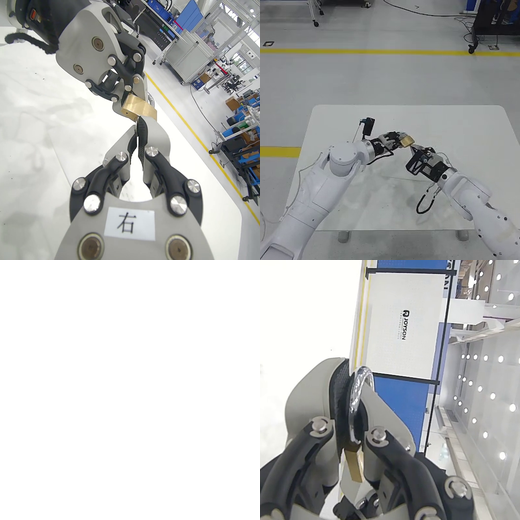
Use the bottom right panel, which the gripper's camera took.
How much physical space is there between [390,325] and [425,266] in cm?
89.3

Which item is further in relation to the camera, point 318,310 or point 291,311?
point 318,310

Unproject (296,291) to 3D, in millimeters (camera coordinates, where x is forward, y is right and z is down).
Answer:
(311, -140, -150)

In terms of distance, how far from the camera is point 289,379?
13.52 inches

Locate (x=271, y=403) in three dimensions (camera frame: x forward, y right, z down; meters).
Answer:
(0.306, -0.175, 0.020)

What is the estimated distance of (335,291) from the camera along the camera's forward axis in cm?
45.7

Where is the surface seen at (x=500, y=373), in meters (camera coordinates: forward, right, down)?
(6.595, 3.059, -0.483)

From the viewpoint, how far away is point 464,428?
7854 mm

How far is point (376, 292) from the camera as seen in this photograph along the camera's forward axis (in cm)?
309.3

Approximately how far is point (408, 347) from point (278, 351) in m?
2.956

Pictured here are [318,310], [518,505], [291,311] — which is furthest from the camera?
[518,505]

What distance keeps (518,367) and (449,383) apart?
217.2cm

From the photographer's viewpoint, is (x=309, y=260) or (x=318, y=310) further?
(x=318, y=310)

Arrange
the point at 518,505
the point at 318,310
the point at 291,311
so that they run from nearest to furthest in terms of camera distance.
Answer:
the point at 291,311 → the point at 318,310 → the point at 518,505

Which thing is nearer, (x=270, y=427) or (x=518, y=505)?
(x=270, y=427)

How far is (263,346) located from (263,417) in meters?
0.102

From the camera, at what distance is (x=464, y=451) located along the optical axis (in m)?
7.480

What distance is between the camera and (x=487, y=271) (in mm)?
6896

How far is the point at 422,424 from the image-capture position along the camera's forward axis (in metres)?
3.339

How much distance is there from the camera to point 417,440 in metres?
3.385

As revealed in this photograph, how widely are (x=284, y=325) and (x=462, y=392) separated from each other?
25.595ft

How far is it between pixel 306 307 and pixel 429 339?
9.522 feet

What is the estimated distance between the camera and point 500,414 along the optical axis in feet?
21.219
